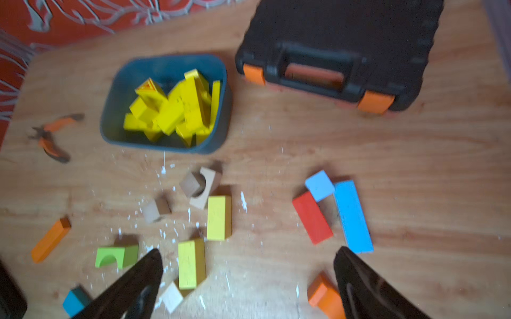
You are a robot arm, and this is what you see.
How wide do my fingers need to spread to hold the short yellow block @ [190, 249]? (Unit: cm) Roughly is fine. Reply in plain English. About 4 cm, judging by the image.
